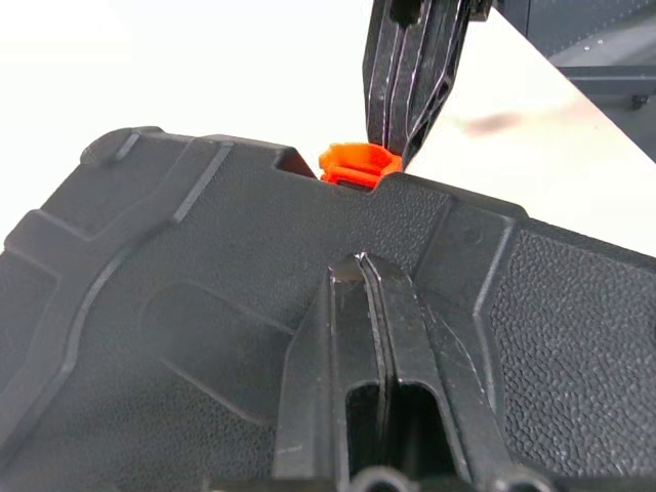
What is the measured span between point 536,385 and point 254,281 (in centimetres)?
7.7

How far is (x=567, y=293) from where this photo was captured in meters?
0.10

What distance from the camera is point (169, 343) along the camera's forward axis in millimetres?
117

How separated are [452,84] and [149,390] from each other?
0.436 feet

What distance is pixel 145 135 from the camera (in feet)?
0.56

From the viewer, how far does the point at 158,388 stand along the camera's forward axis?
0.11 m

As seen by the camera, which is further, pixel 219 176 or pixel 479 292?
pixel 219 176

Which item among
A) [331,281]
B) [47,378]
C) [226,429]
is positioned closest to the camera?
[331,281]

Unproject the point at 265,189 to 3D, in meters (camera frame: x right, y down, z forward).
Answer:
(-0.021, -0.020, 0.136)

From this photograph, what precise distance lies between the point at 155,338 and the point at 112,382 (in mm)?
17

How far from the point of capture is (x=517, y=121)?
0.577 ft

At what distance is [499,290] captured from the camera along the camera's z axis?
0.10m

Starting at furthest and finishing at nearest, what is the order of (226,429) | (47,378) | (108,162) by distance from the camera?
1. (108,162)
2. (47,378)
3. (226,429)

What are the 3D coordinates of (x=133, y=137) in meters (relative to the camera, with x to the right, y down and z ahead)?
(-0.084, -0.048, 0.174)

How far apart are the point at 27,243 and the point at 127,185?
0.162ft

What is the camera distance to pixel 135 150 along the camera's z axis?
17.0 cm

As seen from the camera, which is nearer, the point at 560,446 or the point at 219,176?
the point at 560,446

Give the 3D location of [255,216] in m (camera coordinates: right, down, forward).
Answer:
(-0.023, -0.010, 0.131)

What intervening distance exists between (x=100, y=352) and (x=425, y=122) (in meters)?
0.13

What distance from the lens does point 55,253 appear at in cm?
15.5

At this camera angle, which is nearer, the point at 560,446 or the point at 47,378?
the point at 560,446

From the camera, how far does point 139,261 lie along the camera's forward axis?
13.7cm

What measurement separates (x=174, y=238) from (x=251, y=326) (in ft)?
0.16
